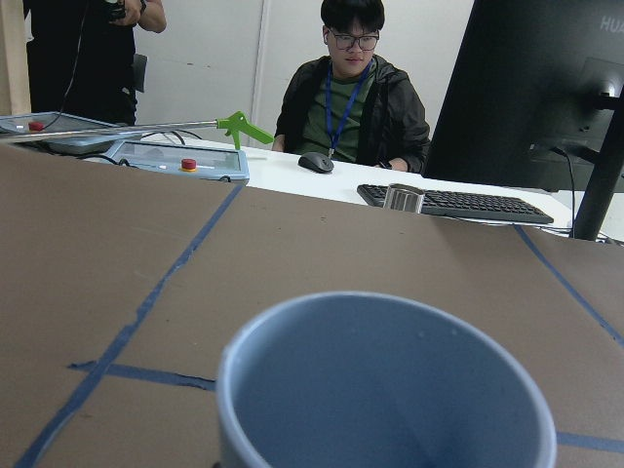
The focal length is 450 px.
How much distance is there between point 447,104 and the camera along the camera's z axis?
2.181 feet

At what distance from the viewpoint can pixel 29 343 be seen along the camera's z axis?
0.285 metres

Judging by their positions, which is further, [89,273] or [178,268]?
[178,268]

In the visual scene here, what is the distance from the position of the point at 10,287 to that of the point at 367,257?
0.322 m

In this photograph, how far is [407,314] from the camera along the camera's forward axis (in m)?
0.166

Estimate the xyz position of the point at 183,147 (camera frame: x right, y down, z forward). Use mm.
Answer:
(-310, -203, 1080)

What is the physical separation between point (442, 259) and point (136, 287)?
12.80 inches

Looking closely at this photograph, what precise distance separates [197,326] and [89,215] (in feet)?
0.747

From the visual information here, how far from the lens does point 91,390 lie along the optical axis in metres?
0.257

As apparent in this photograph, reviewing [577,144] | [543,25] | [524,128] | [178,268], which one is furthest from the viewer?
[577,144]

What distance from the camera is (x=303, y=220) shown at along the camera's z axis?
22.01 inches

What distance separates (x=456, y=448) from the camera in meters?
0.154

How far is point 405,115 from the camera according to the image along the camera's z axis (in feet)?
4.593

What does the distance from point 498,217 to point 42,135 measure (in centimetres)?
101.0

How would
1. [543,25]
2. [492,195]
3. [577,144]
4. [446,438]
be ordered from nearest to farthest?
[446,438], [543,25], [577,144], [492,195]

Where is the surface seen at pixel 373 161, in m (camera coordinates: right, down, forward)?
(0.196, -0.230, 1.455)

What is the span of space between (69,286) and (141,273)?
0.056 meters

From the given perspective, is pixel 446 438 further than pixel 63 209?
No

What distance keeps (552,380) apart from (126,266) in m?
0.354

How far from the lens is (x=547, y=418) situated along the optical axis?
0.127 meters

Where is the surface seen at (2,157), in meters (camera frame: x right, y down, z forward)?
(-0.416, -0.101, 0.601)

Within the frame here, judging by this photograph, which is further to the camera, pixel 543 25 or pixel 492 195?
pixel 492 195

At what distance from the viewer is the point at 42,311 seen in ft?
1.039
